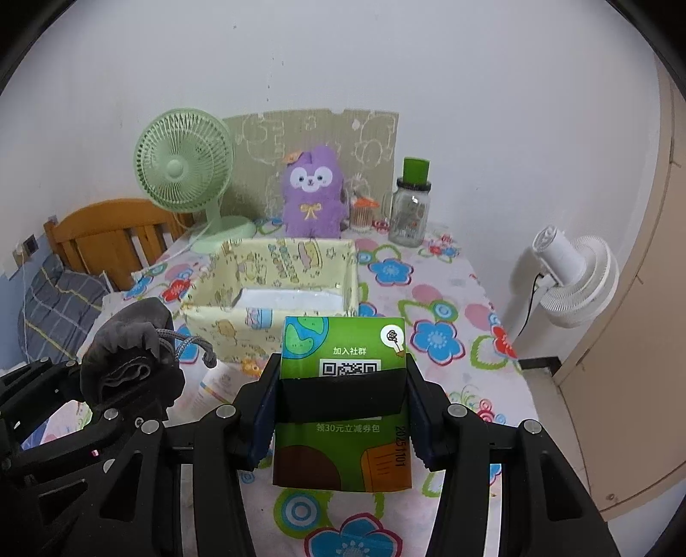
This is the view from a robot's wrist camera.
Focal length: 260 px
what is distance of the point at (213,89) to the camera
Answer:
44.9 cm
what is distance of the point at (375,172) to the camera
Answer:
59.5 cm
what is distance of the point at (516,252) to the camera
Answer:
69.7 cm
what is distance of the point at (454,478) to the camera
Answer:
4.8 cm
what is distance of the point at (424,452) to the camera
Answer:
6.9 cm
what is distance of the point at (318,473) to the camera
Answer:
7.9 cm
